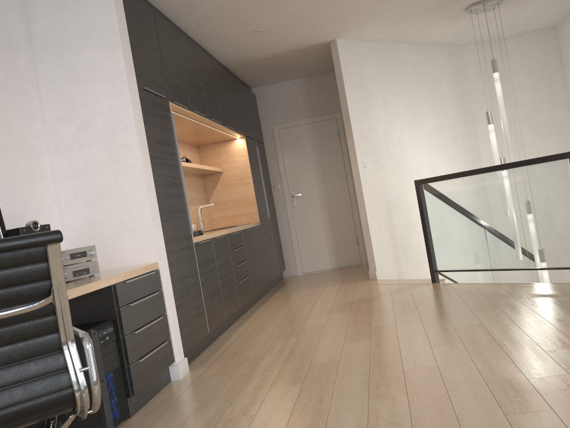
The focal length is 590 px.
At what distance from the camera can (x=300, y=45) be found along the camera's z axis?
6468 mm

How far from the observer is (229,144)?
7044 millimetres

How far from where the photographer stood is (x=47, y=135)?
379cm

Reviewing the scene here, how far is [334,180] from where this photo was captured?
8.09 meters

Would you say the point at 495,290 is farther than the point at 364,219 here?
No

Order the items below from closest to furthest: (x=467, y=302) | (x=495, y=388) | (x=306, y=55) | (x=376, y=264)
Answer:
(x=495, y=388) → (x=467, y=302) → (x=376, y=264) → (x=306, y=55)

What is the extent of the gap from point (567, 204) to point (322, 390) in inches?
104

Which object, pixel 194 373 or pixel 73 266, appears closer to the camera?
pixel 73 266

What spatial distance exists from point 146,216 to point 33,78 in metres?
1.15

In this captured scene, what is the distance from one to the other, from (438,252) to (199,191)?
9.42 feet

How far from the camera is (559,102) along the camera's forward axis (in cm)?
761

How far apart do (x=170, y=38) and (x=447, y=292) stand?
10.3ft

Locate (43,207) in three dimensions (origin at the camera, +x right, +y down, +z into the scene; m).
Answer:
(-1.48, -0.04, 3.63)

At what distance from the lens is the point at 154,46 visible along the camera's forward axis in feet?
14.2

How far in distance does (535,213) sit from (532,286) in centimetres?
59

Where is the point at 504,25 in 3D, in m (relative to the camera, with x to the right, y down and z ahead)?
(2.69, -2.31, 7.07)

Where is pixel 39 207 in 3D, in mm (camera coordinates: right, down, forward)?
(-1487, -39, 3585)

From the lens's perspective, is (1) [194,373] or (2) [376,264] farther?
(2) [376,264]

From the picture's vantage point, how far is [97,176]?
148 inches

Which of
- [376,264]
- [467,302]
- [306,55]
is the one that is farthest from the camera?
[306,55]

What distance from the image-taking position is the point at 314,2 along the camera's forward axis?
5.14m

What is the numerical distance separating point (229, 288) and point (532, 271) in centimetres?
355

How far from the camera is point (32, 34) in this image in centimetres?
379
